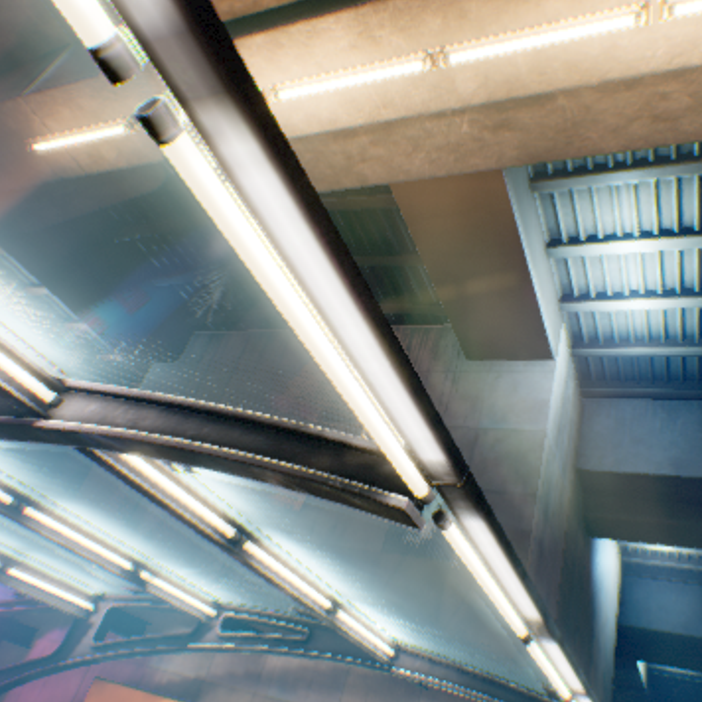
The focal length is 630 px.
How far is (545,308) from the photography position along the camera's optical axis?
13098mm

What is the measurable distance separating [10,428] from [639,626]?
27002mm

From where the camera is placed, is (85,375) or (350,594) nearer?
(350,594)

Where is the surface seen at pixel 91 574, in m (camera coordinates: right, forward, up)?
(-6.11, 15.62, -5.37)

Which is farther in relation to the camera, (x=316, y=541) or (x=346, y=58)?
(x=316, y=541)

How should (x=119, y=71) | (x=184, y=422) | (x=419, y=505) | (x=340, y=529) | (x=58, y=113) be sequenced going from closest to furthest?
(x=119, y=71)
(x=419, y=505)
(x=184, y=422)
(x=58, y=113)
(x=340, y=529)

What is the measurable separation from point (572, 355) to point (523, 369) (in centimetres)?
223

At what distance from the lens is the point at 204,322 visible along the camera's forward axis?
19.7 meters

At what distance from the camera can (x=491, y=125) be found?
8803mm

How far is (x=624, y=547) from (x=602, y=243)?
17318 millimetres

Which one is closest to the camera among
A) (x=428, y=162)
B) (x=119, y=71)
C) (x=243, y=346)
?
(x=119, y=71)

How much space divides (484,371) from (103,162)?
347 inches

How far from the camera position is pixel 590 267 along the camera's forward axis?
533 inches

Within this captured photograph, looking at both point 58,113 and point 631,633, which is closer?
point 58,113

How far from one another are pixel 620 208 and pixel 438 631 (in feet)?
28.9

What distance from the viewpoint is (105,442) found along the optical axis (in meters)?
4.51

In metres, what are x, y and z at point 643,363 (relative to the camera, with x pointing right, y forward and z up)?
(7.54, 15.52, -0.34)

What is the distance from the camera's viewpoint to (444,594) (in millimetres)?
11685

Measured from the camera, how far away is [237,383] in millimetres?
17807

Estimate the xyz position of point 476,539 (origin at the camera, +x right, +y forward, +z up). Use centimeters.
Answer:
(75, 365, -111)

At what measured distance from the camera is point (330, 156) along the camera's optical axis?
33.5ft

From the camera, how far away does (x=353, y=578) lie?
12.7 m

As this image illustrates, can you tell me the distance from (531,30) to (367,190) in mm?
7019
